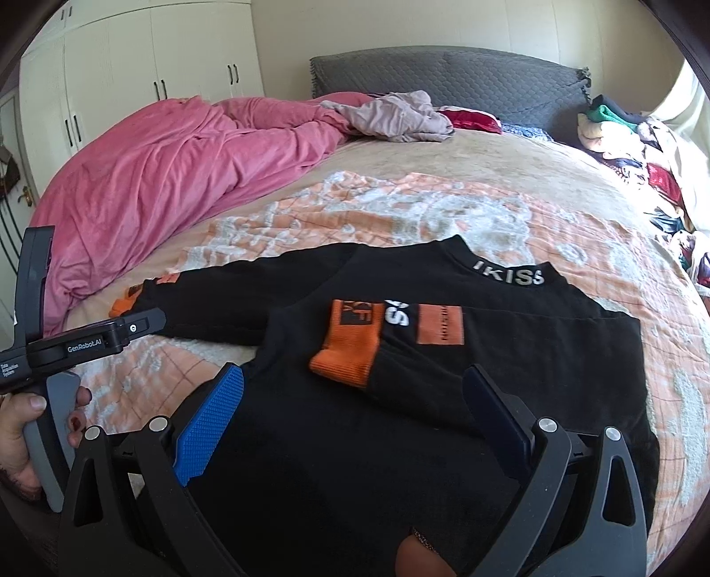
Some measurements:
<question>How far is point (199,174) from me, looking through this camera?</question>
<answer>It's roughly 0.487 metres from the lens.</answer>
<question>From where this photo was taken, how far away is point (560,294)?</question>
<answer>It's roughly 0.252 metres from the lens.</answer>
<question>Can you estimate how far point (560,294) is from point (351,292)?</question>
<answer>Roughly 0.247 metres in a straight line.</answer>
<question>What is the true 3D distance from point (254,457) to point (324,496)?</question>
<answer>About 0.057 metres apart.</answer>
<question>Order point (254,457) and point (163,397) by distance to the camera: which is closest?</question>
<answer>Point (254,457), it seems.</answer>
<question>Give the depth of point (396,181) relative to the camera.</question>
<answer>Depth: 0.549 metres.</answer>
